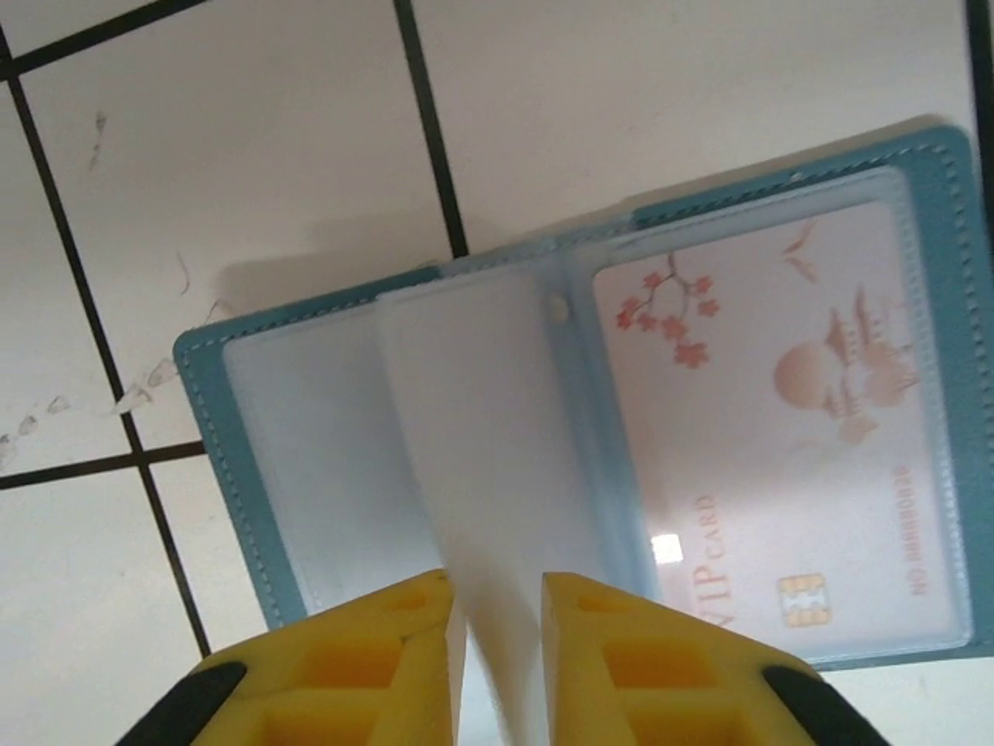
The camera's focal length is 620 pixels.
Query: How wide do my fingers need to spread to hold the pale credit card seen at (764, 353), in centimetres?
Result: From the image, the width of the pale credit card seen at (764, 353) is estimated at 6.0 centimetres.
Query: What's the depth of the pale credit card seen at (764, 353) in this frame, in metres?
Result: From where the picture was taken, the pale credit card seen at (764, 353) is about 0.123 metres away.
